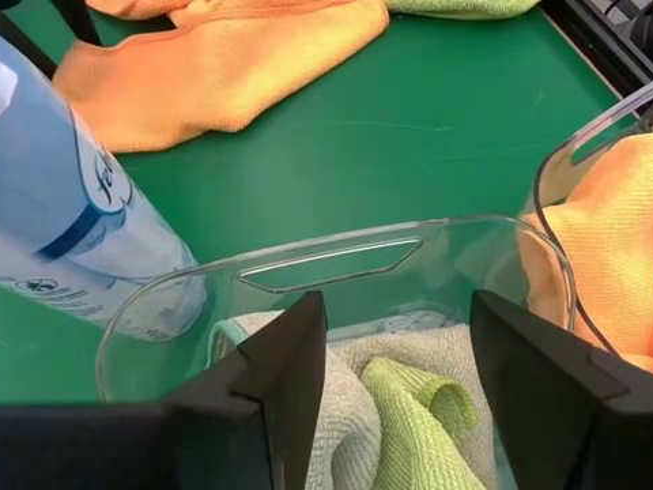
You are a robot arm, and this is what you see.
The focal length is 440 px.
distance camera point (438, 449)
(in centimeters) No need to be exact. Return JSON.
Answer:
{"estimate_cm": 14}
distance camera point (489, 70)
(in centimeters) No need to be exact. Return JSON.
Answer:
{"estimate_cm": 33}
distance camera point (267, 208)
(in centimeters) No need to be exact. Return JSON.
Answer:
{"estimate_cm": 29}
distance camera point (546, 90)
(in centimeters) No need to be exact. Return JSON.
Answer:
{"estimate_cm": 32}
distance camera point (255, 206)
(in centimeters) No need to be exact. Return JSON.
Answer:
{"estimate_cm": 29}
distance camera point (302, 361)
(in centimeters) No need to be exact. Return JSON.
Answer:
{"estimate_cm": 8}
